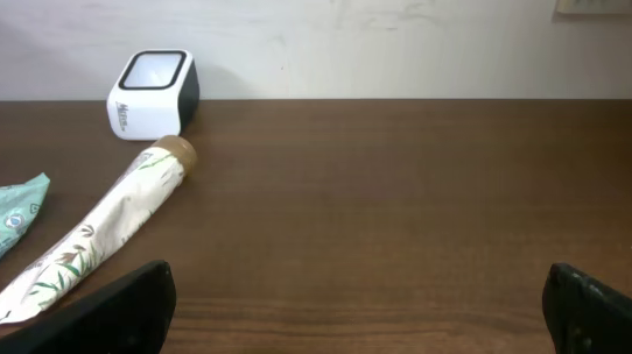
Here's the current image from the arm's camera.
**Question:** What's the lateral misalignment of the light green wipes packet located at 14,202 relative to the jaws? (in cm) Digits only. Count right as positive.
**Answer:** -30.6

**Question:** What is the remaining forward travel for the fingers to reach the light green wipes packet located at 14,202? (in cm) Digits only.
**Answer:** 20.8

